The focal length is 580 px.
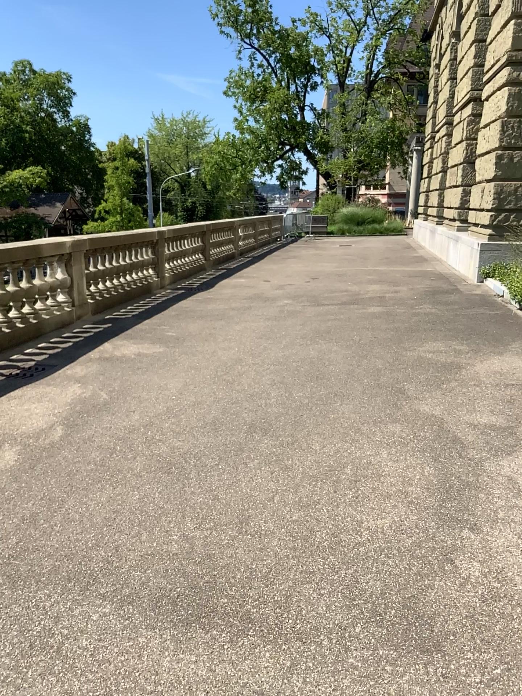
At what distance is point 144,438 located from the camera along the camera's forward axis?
3.74 m

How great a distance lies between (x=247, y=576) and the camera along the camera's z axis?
2.39 metres

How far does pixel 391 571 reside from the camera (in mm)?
2410

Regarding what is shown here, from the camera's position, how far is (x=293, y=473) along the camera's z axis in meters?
3.27

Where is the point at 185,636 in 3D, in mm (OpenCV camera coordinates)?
(-267, 1053, 2066)

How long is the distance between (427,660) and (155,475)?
1.74 meters

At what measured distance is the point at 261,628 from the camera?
2.10m

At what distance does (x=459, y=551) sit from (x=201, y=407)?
221cm

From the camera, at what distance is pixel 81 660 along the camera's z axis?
6.40 ft

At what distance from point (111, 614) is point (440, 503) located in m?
1.65

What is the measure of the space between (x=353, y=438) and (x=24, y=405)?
8.33 feet

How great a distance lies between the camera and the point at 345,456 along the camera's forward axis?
3.45 meters

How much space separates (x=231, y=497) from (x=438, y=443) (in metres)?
1.39

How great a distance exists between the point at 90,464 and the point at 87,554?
89 cm

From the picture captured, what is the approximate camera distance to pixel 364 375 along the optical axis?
4926mm

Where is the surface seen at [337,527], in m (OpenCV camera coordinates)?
(0.36, 0.88, 2.72)

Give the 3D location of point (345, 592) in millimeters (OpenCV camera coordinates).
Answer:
(336, 992, 2281)

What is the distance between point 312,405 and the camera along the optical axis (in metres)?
4.30
